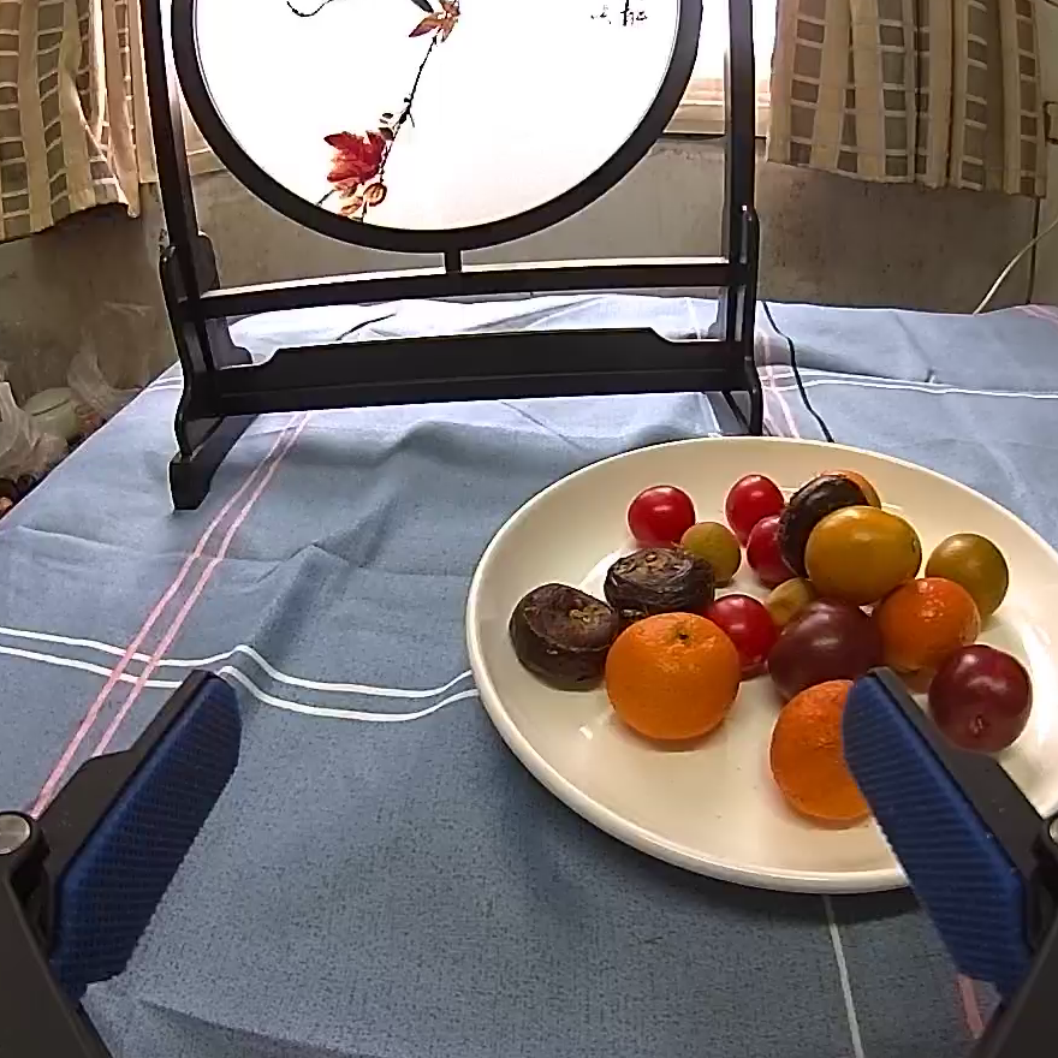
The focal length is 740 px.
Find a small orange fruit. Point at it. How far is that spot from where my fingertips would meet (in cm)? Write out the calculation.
Where the fingertips would meet: at (537, 665), depth: about 13.1 cm
Small orange fruit: at (672, 672), depth: about 22.6 cm
Ahead = object depth - fingertip depth = 22.6 - 13.1 = 9.5 cm
Right of the fingertips: about 4.3 cm
Down from the fingertips: about 2.9 cm
Straight-line distance = sqrt(ahead^2 + right^2 + down^2) = sqrt(9.5^2 + 4.3^2 + 2.9^2) = 10.8 cm
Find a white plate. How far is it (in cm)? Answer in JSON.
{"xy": [706, 808], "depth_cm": 21.3}
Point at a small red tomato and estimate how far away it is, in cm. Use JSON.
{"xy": [659, 515], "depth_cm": 32.6}
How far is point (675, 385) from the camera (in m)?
0.449
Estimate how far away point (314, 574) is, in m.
0.332
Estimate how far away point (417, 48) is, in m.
0.356
